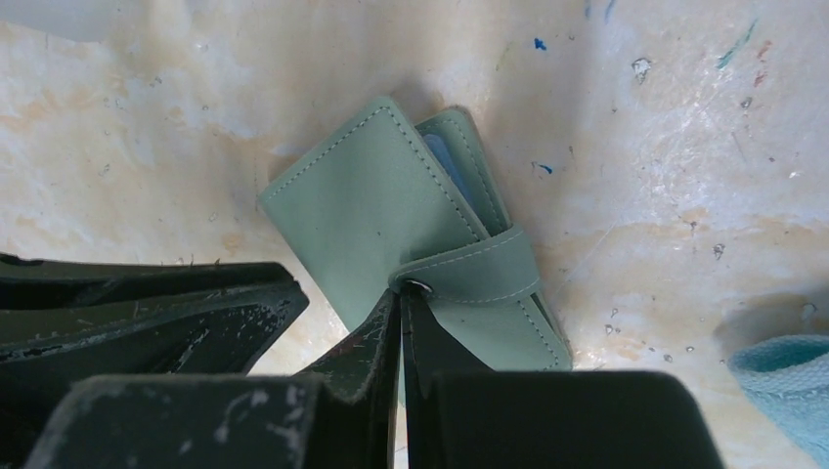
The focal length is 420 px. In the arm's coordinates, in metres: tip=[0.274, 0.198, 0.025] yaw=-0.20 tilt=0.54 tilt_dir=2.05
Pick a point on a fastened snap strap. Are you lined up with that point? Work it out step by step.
Fastened snap strap: at (482, 274)
Going straight down, the gripper lands at: (418, 274)
Offset right in the picture ≈ 0.028 m
Offset up in the picture ≈ 0.018 m
Picture right, in the arm's axes = (cos(yaw), sin(yaw)) = (cos(-0.20), sin(-0.20)) = (0.980, -0.199)
Picture up, in the arm's axes = (-sin(yaw), cos(yaw)) = (0.199, 0.980)
Move = offset right × picture right + offset up × picture up = 0.028 × (0.980, -0.199) + 0.018 × (0.199, 0.980) = (0.031, 0.012) m
Target = tip + move = (0.274, 0.198) + (0.031, 0.012) = (0.305, 0.210) m
Distance to move = √(0.031² + 0.012²) = 0.033 m
Lined up (within 0.02 m)? 0.033 ≥ 0.02, so no
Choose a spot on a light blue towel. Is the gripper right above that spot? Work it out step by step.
Light blue towel: at (778, 368)
Going straight down, the gripper lands at: (418, 274)
Offset right in the picture ≈ 0.111 m
Offset up in the picture ≈ 0.000 m
Picture right, in the arm's axes = (cos(yaw), sin(yaw)) = (cos(-0.20), sin(-0.20)) = (0.980, -0.199)
Picture up, in the arm's axes = (-sin(yaw), cos(yaw)) = (0.199, 0.980)
Move = offset right × picture right + offset up × picture up = 0.111 × (0.980, -0.199) + 0.000 × (0.199, 0.980) = (0.109, -0.022) m
Target = tip + move = (0.274, 0.198) + (0.109, -0.022) = (0.383, 0.176) m
Distance to move = √(0.109² + (-0.022)²) = 0.111 m
Lined up (within 0.02 m)? 0.111 ≥ 0.02, so no
